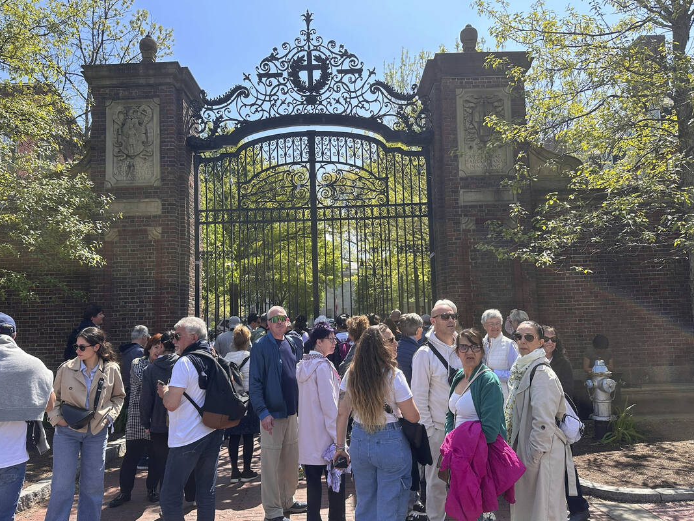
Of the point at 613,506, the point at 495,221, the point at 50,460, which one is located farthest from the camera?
the point at 495,221

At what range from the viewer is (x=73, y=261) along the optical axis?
10.7 meters

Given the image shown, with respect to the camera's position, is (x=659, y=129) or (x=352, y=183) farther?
(x=352, y=183)

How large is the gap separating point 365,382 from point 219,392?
1269 millimetres

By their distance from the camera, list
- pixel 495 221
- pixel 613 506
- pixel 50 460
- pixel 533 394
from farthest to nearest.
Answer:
1. pixel 495 221
2. pixel 50 460
3. pixel 613 506
4. pixel 533 394

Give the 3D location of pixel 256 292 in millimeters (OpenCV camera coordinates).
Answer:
(-1663, 579, 11001)

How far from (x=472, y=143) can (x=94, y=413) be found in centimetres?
805

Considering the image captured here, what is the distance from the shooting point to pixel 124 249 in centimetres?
1066

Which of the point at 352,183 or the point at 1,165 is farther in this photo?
the point at 352,183

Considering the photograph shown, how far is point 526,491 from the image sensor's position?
14.1ft

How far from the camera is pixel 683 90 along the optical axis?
816 centimetres

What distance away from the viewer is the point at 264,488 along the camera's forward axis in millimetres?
5303

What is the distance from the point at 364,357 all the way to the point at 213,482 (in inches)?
68.0

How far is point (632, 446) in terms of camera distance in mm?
8051

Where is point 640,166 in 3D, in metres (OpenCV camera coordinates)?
(4.16, -1.33, 8.58)

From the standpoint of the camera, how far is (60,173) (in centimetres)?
1075

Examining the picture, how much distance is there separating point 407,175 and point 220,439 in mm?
14342

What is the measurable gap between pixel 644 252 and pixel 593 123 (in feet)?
10.3

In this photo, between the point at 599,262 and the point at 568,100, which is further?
the point at 599,262

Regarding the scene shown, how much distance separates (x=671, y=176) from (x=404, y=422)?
615 centimetres

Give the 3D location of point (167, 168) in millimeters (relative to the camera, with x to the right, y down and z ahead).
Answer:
(-3241, -1661, 10776)

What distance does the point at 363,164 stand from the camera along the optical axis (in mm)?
11289

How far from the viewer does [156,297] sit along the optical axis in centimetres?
1048
